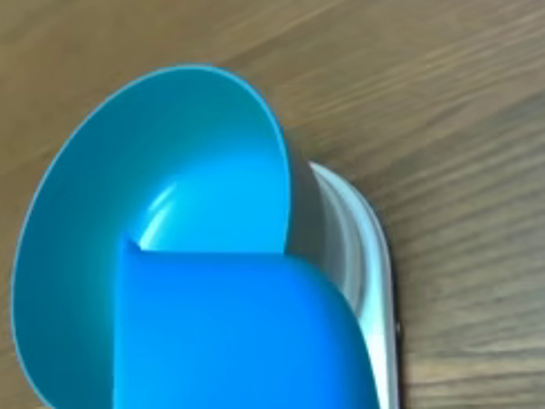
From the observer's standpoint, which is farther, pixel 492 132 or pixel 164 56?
pixel 164 56

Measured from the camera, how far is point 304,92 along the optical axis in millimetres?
434

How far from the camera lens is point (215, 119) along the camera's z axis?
357mm

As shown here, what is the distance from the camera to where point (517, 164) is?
346mm

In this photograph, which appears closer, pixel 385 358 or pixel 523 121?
pixel 385 358

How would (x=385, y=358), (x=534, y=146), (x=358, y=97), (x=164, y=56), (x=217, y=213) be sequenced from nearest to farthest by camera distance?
(x=385, y=358)
(x=534, y=146)
(x=217, y=213)
(x=358, y=97)
(x=164, y=56)

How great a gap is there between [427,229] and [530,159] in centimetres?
5.2

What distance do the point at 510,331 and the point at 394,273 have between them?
5.9 centimetres

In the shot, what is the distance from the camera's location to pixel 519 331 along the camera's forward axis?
316 mm

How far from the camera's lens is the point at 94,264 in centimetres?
38.6

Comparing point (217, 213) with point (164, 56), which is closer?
point (217, 213)

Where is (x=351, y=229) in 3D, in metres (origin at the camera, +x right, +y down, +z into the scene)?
(0.034, 0.012, 0.342)

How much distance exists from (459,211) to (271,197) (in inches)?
3.36

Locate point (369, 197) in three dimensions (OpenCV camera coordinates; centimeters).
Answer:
(4.7, -0.3, 38.1)

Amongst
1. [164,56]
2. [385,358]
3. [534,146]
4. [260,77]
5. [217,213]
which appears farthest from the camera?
[164,56]

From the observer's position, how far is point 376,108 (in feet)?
1.315

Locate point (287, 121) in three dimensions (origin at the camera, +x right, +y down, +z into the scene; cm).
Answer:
(0.6, -4.7, 43.3)

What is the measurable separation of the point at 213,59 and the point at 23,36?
264mm

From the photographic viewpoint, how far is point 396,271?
14.05 inches

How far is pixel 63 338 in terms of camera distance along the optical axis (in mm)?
353

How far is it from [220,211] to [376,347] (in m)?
0.108

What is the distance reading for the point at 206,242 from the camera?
0.378 metres

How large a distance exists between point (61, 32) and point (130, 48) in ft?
0.359
